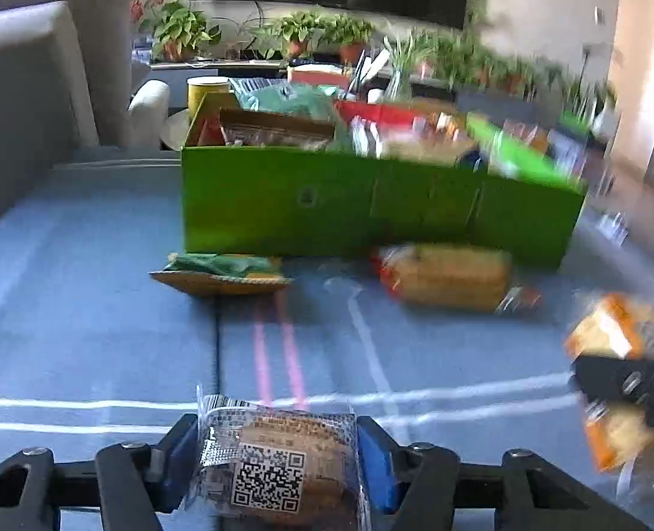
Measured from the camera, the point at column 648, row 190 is 3.128 m away.
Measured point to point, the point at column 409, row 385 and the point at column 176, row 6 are 2.287 m apart.
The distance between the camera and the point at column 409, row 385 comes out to 0.188 m.
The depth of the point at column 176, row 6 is 1.873 m.
